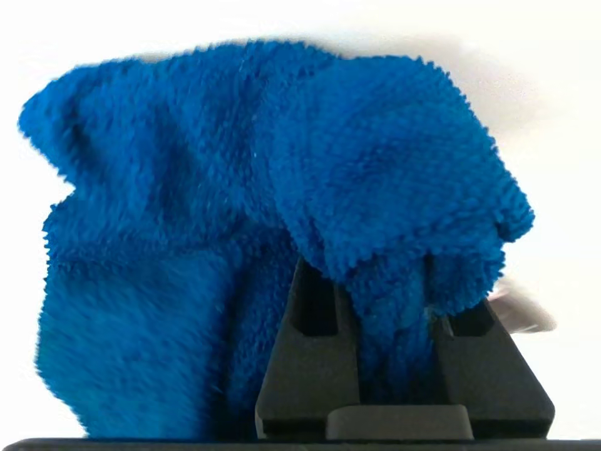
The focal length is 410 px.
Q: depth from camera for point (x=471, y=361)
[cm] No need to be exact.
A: The depth is 8 cm.
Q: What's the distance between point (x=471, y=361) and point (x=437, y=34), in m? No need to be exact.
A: The distance is about 0.10 m.
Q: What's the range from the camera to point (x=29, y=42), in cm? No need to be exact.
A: It's 13 cm away.
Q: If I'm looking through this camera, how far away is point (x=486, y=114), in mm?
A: About 136 mm.
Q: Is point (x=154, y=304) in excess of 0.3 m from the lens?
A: no
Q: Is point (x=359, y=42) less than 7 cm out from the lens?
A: no
